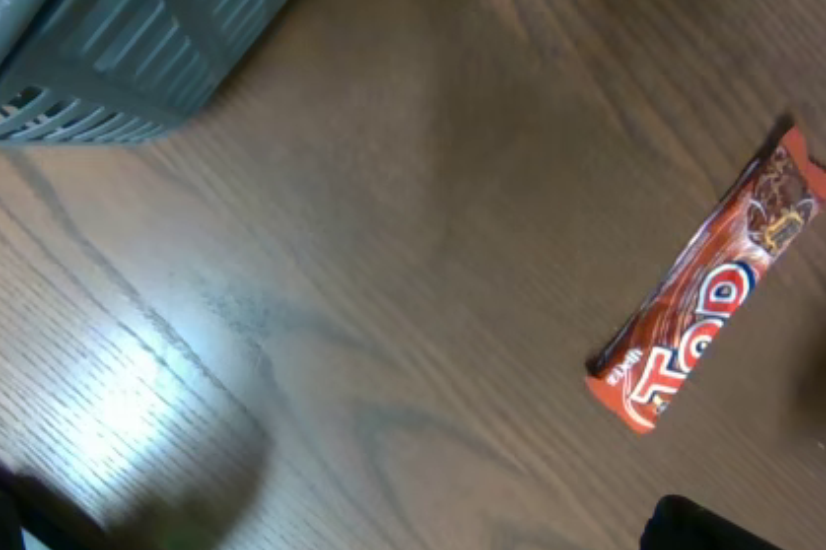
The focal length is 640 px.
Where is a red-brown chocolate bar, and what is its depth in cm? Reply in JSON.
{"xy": [779, 194], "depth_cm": 35.2}
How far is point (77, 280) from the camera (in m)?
0.372
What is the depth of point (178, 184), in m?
0.365
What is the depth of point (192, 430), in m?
0.382
